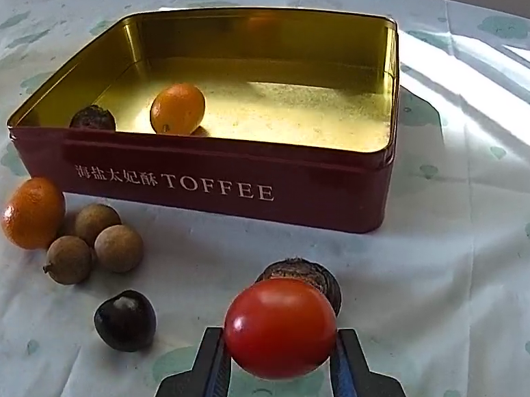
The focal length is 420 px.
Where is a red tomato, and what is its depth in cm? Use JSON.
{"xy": [280, 327], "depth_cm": 10.6}
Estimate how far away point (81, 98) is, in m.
0.295
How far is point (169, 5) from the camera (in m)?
0.462
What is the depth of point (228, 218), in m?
0.225
